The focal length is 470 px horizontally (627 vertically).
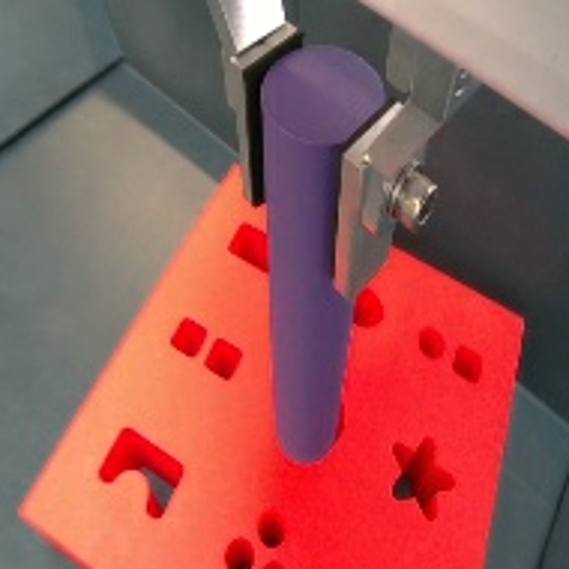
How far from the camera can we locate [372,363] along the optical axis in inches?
11.64

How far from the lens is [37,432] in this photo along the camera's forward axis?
12.27 inches

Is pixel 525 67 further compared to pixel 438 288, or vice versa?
pixel 438 288

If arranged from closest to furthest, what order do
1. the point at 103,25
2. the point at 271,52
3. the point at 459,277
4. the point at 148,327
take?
the point at 271,52 → the point at 148,327 → the point at 459,277 → the point at 103,25

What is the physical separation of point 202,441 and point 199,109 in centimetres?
26.9

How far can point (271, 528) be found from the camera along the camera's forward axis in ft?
0.860

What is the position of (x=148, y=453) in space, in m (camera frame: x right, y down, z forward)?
(-0.083, 0.077, 0.282)

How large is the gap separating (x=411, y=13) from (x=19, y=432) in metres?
0.325

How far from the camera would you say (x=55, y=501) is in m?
0.245

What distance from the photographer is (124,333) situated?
350 mm

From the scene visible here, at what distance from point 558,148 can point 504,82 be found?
0.796 ft

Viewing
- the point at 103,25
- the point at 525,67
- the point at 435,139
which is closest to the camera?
the point at 525,67

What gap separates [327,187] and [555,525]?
278 mm

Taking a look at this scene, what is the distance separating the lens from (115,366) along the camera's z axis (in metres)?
0.284

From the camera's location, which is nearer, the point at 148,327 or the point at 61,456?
the point at 61,456

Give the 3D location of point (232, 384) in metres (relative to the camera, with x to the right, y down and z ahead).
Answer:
(-0.032, 0.046, 0.283)

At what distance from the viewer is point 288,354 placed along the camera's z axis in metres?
0.180

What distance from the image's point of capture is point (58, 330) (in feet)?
1.141

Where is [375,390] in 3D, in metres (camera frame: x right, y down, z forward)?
(0.057, 0.050, 0.287)

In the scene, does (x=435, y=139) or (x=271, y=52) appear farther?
(x=435, y=139)

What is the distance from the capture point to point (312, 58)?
0.133 metres

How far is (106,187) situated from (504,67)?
1.298 ft
